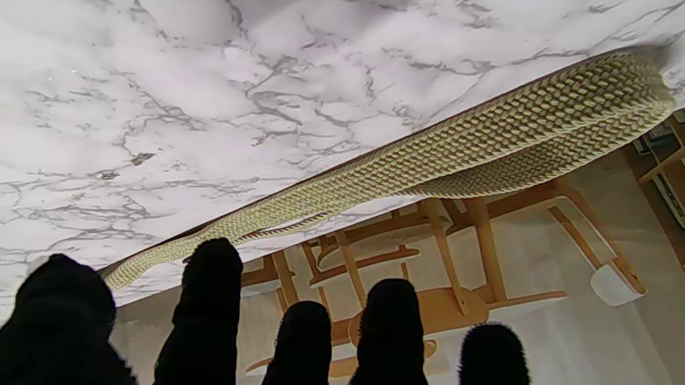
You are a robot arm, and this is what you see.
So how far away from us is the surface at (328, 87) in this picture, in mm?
222
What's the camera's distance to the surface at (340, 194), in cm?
32.6
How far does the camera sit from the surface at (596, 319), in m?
0.572
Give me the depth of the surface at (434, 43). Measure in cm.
21.4
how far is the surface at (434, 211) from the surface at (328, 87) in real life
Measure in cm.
45.1
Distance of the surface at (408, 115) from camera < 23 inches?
yes
